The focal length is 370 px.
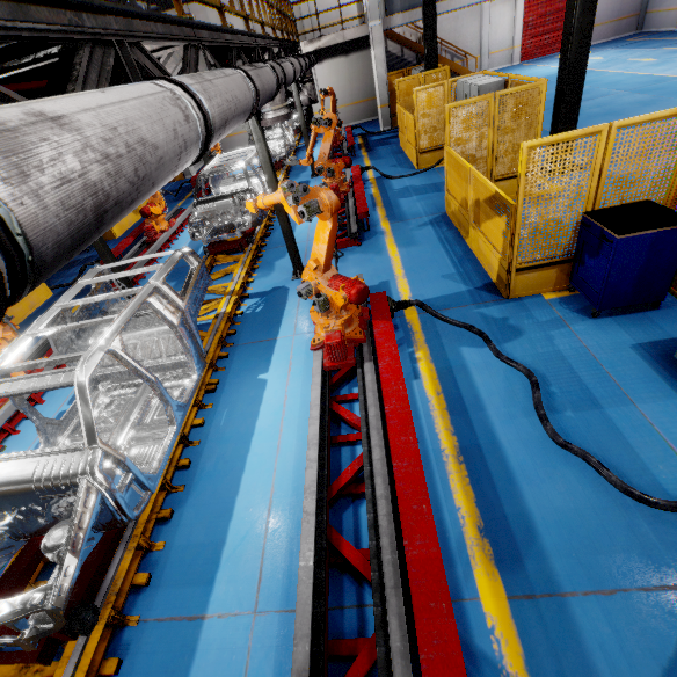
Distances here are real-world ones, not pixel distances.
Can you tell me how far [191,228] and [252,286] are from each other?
2.56m

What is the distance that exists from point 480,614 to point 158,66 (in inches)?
203

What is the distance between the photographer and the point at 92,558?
3492mm

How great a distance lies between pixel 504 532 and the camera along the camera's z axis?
131 inches

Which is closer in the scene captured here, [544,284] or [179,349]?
[179,349]

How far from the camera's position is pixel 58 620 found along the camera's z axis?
8.85 feet

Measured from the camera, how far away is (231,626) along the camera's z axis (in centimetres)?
315

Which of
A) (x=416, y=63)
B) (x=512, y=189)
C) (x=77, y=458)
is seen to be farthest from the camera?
(x=416, y=63)

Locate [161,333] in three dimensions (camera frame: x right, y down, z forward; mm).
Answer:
(-2592, -77, 5365)

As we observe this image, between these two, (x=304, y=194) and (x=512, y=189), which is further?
(x=512, y=189)

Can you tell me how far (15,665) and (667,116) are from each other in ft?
28.5

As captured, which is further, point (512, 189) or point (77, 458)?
point (512, 189)

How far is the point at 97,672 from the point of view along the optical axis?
3003 millimetres

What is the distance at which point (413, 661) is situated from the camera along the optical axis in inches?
108

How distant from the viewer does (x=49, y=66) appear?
3.71 m

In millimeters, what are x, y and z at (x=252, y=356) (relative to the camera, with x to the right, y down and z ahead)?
(-1440, 298, 6122)

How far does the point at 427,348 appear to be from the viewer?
17.8ft

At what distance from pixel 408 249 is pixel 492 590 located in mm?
6327

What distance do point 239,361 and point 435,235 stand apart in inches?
199

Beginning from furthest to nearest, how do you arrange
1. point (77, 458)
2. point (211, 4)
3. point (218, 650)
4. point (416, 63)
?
point (416, 63) → point (211, 4) → point (77, 458) → point (218, 650)

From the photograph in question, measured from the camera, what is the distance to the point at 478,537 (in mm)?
3328

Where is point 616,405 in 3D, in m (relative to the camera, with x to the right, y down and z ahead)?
(3.00, 0.72, 4.09)

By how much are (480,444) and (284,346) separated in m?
3.39
